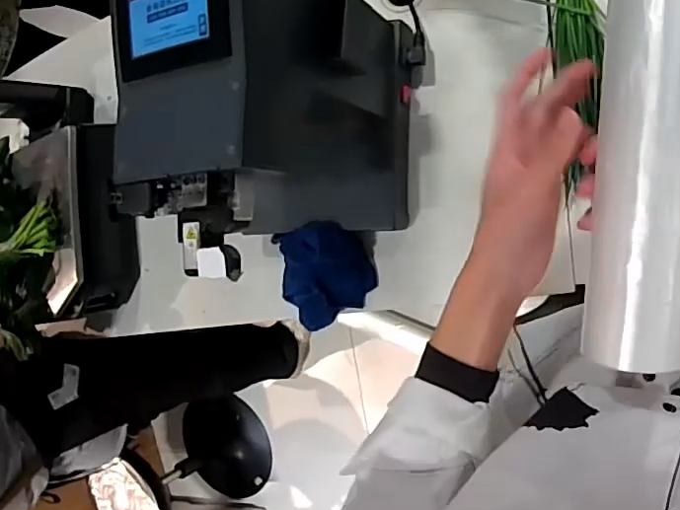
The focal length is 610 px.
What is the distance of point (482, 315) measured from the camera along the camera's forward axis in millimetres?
408

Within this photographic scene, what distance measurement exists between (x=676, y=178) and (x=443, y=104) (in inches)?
19.40

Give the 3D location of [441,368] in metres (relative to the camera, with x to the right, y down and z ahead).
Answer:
(0.071, 0.081, 0.425)

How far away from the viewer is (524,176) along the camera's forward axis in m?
0.38

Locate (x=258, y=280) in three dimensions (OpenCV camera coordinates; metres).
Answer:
(-0.126, 0.037, 0.924)

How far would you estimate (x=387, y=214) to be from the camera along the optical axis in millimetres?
776

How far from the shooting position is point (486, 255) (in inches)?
15.61

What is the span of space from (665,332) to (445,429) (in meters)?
0.16

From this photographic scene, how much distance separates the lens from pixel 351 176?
2.467ft

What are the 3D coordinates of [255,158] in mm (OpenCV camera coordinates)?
(-104, -111, 709)

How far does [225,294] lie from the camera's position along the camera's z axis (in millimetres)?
956

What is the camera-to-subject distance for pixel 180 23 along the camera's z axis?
1.603 feet

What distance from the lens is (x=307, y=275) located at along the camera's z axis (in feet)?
2.71

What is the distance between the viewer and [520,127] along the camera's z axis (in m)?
0.41
